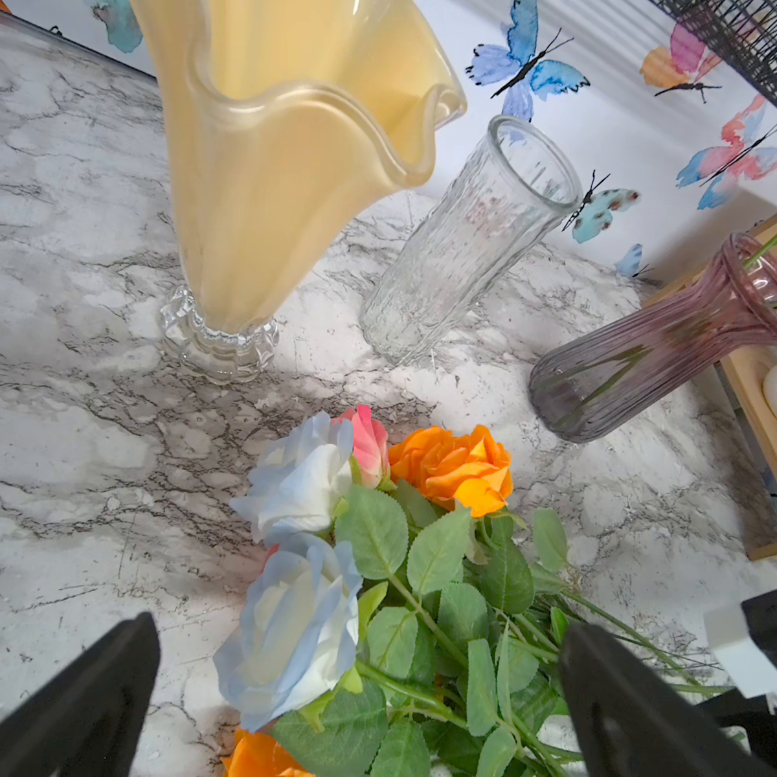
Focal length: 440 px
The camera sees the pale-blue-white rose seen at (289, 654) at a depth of 174 millimetres.
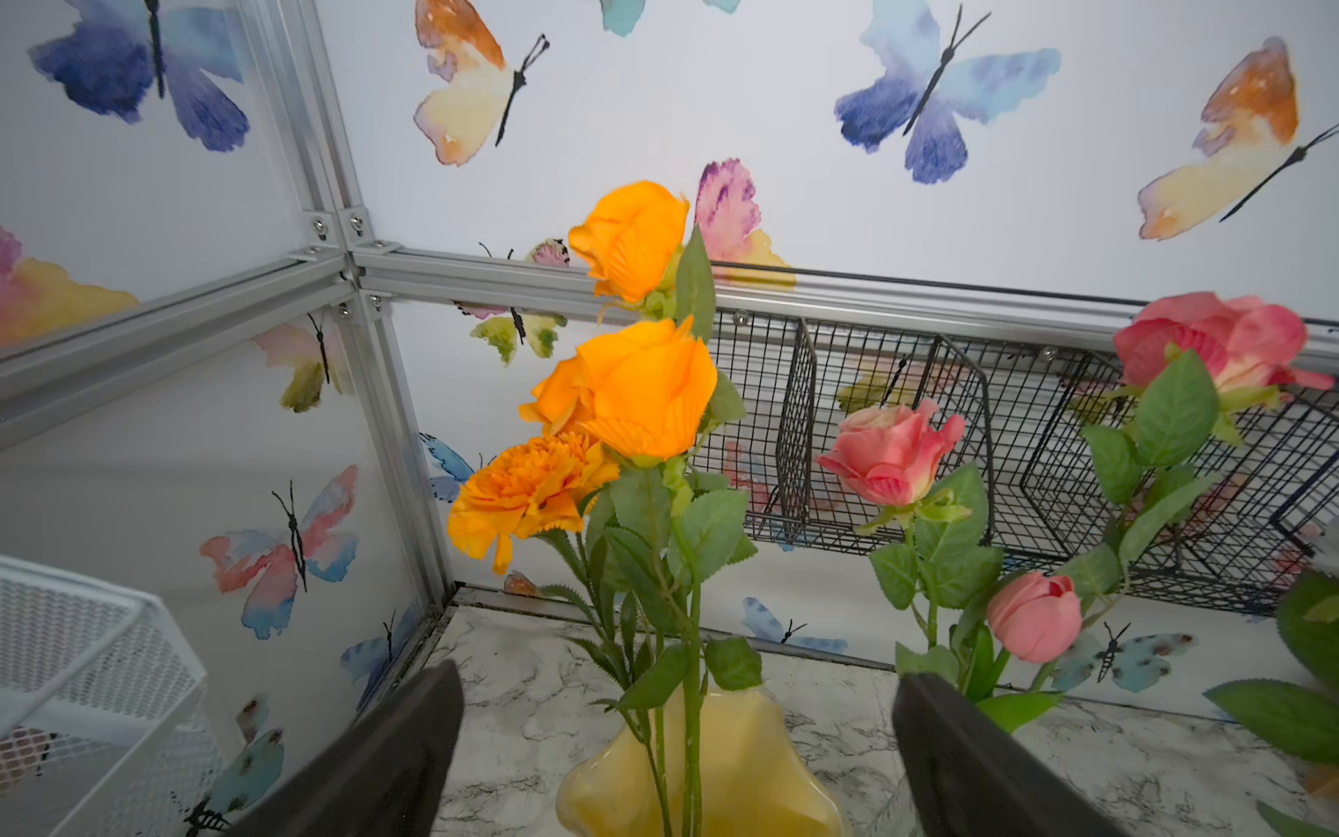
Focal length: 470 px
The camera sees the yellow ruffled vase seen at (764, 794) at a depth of 269 millimetres.
